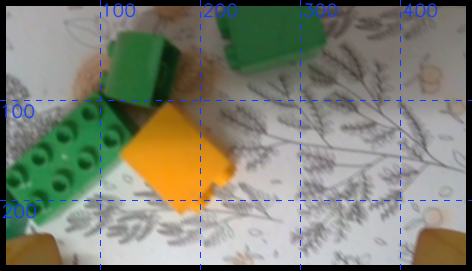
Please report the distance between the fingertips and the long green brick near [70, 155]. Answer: 11.6 cm.
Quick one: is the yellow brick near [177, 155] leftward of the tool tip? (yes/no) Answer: Yes.
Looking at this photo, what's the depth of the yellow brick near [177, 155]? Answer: 16.2 cm.
